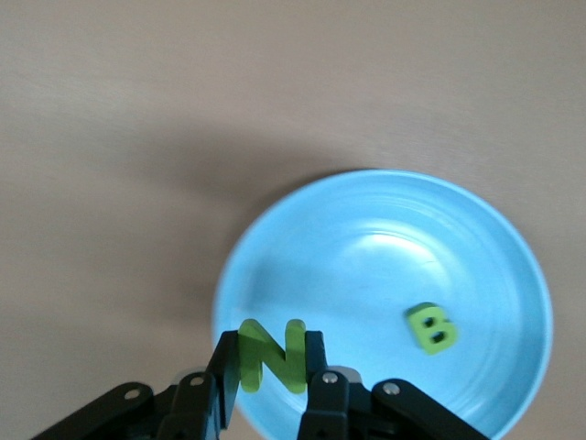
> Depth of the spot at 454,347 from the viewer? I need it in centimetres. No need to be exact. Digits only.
22
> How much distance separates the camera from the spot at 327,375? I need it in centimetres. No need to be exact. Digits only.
12
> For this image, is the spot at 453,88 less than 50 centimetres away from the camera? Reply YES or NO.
YES
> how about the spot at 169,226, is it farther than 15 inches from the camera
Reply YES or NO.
NO
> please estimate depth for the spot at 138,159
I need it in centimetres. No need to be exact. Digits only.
23
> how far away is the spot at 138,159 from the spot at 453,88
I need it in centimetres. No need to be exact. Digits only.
20
